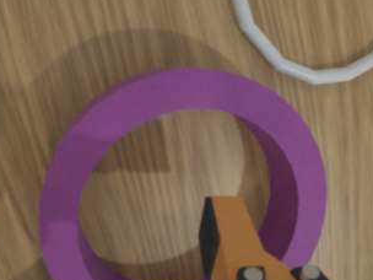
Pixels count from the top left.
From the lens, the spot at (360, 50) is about 15.9 centimeters away.
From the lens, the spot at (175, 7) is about 13.8 centimeters away.
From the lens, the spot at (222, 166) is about 15.4 centimeters away.
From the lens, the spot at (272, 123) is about 12.9 centimeters away.
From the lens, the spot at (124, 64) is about 13.8 centimeters away.
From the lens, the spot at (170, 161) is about 14.9 centimeters away.
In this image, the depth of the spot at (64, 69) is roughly 13.3 centimeters.
